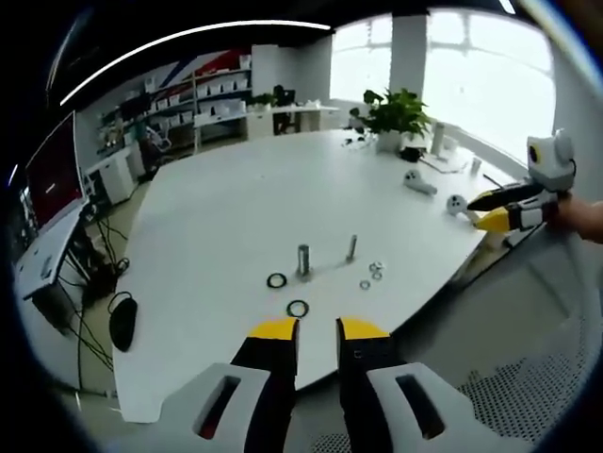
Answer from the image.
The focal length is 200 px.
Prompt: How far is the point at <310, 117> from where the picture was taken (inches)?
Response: 126.8 in or so.

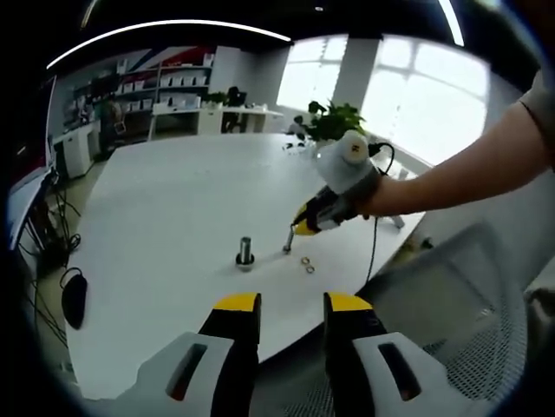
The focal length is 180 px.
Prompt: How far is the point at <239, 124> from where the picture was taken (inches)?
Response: 144.4 in or so.

